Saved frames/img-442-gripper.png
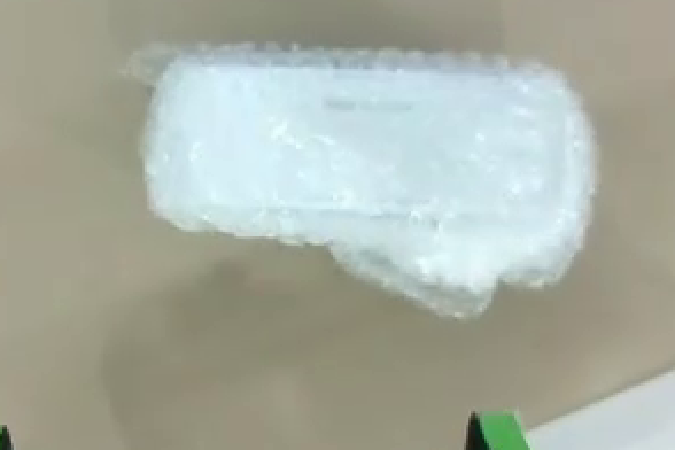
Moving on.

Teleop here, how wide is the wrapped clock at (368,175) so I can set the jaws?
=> approx. 7.8 centimeters
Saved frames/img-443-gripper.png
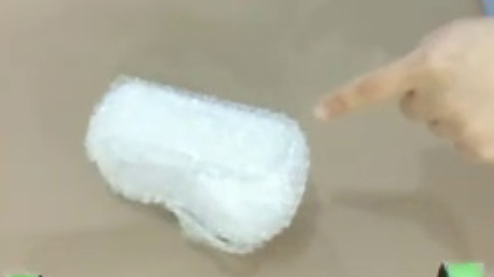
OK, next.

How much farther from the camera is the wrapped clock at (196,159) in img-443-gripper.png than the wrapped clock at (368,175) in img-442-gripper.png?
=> 20.2 centimeters
